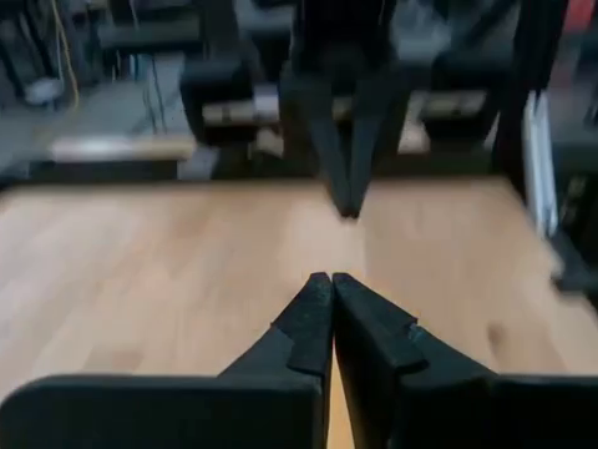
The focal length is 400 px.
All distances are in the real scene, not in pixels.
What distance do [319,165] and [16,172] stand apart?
614 millimetres

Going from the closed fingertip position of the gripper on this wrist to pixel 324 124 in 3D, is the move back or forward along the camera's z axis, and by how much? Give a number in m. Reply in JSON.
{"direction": "forward", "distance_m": 0.100}

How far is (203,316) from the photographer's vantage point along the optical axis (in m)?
0.362

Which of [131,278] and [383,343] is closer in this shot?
[383,343]

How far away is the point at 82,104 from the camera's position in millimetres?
3684

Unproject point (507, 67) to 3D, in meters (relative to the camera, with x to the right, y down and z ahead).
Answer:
(0.109, -0.081, 0.210)

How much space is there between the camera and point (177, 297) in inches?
15.16

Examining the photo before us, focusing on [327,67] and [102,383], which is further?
[327,67]

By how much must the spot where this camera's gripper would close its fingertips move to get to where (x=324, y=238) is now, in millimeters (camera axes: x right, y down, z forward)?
(19, -5, 332)

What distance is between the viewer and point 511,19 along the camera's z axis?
45.3cm

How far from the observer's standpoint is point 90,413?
35 mm

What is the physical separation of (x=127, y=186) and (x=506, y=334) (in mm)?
510

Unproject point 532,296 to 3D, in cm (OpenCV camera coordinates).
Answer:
(20.3, 6.2, 34.9)

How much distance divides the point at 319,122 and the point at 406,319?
15.1 cm

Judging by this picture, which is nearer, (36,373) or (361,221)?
(36,373)

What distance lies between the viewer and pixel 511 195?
0.478 meters

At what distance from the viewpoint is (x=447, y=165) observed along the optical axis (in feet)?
1.727

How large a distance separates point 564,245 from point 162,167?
20.12 inches

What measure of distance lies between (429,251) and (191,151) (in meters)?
0.390

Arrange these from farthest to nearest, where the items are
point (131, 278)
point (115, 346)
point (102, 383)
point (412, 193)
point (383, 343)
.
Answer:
point (412, 193), point (131, 278), point (115, 346), point (383, 343), point (102, 383)

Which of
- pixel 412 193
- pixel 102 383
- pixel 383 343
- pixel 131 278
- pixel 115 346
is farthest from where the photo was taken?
pixel 412 193

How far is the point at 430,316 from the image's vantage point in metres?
0.341

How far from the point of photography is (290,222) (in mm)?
472

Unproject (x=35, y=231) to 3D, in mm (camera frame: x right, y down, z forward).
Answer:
(-335, 9, 506)

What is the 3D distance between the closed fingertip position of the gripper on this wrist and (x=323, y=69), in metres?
0.155

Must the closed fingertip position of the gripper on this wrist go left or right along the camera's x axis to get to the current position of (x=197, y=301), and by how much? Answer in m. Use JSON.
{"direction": "left", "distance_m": 0.105}

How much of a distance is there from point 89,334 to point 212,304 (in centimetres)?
11.1
